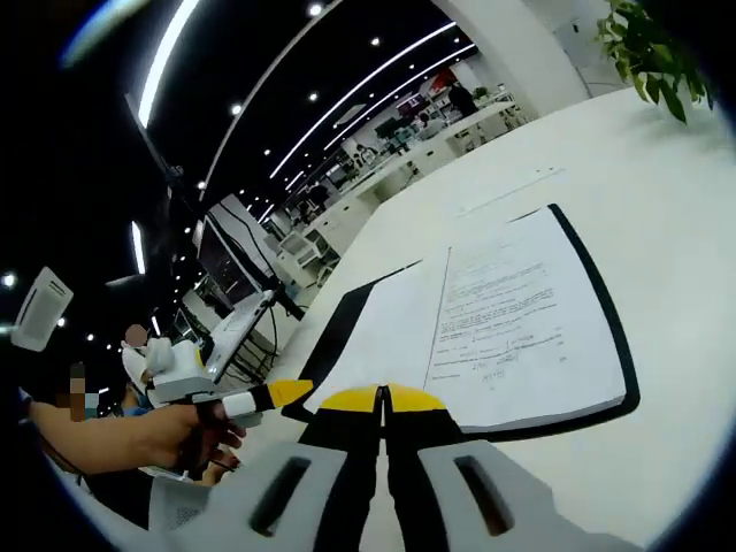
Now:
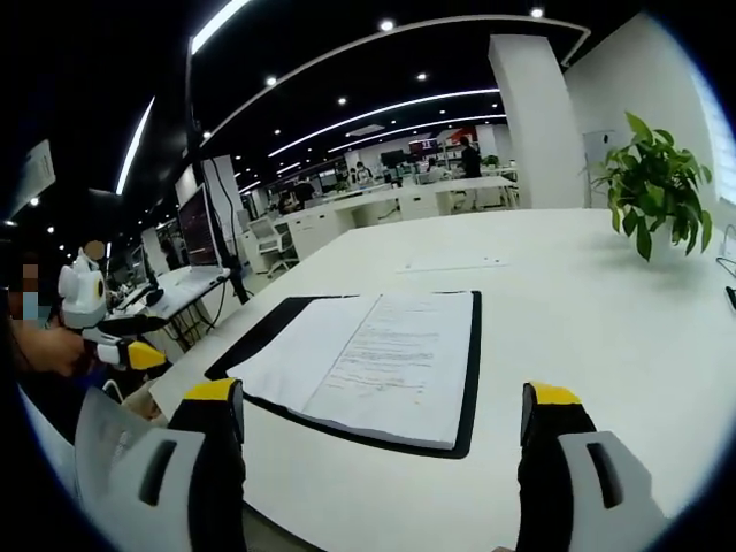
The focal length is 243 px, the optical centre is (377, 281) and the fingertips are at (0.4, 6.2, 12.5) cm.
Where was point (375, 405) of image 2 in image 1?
[512, 382]
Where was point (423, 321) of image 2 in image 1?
[516, 255]
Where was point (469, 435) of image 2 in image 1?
[633, 375]
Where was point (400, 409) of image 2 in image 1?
[547, 376]
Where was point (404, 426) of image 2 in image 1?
[562, 396]
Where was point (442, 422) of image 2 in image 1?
[604, 372]
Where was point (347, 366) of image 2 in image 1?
[452, 344]
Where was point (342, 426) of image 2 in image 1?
[479, 427]
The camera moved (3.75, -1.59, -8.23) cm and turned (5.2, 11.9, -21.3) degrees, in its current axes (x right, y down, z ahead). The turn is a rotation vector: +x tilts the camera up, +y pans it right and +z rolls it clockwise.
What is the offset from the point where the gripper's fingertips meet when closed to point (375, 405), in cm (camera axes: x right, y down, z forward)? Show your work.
In image 1: (512, 382)
Lens distortion: too large to triangulate
Depth by eye ≈ 25.3 cm
Right of the camera ≈ -0.2 cm
Down from the camera ≈ 14.1 cm
From the fingertips = (right, down, depth) - fingertips = (-0.2, 14.1, 25.3) - (0.4, 6.2, 12.5) = (-0.6, 7.9, 12.8) cm
Would closing now pinch that exact spot? no
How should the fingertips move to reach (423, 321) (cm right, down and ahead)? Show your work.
In image 1: (516, 255)
Lens distortion: too large to triangulate
Depth by eye ≈ 38.0 cm
Right of the camera ≈ 7.4 cm
Down from the camera ≈ 6.3 cm
From the fingertips = (right, down, depth) - fingertips = (7.4, 6.3, 38.0) - (0.4, 6.2, 12.5) = (7.0, 0.1, 25.5) cm
Would closing now pinch that exact spot? no
